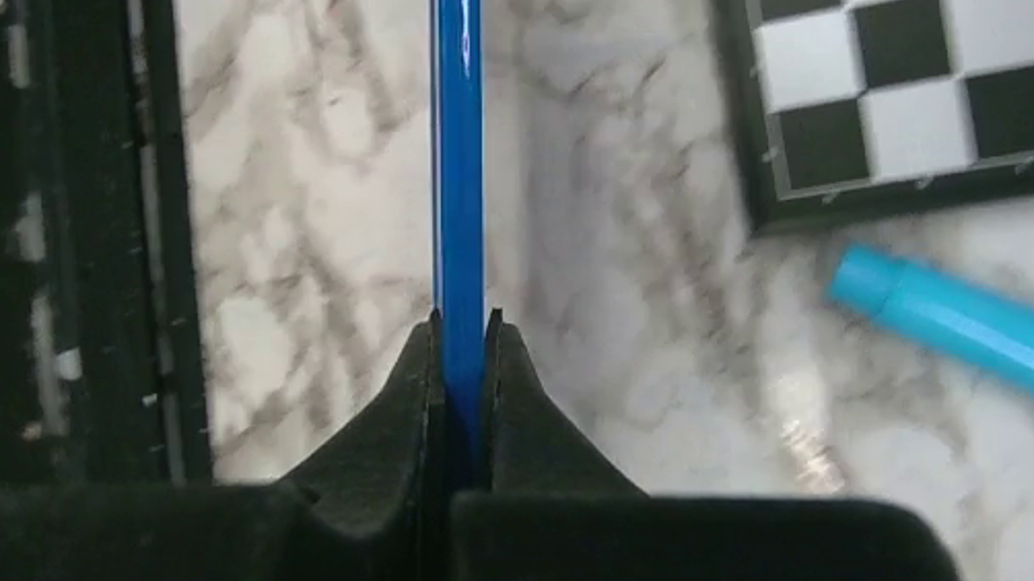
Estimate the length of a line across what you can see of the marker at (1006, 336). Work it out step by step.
Physical size ≈ 2.8 cm
Opposite edges: (992, 371), (1021, 303)
Size in pixels = √((1021 - 992)² + (371 - 303)²) = 74 px
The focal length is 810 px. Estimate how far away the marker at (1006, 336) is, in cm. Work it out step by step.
Depth = focal length · physical size / size in pixels = 810 · 2.8 / 74 = 30.6 cm
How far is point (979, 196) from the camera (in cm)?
31.3
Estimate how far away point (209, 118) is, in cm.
42.1
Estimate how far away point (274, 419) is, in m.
0.413
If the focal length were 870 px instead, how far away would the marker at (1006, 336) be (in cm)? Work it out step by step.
Depth = focal length · physical size / size in pixels = 870 · 2.8 / 74 = 32.9 cm
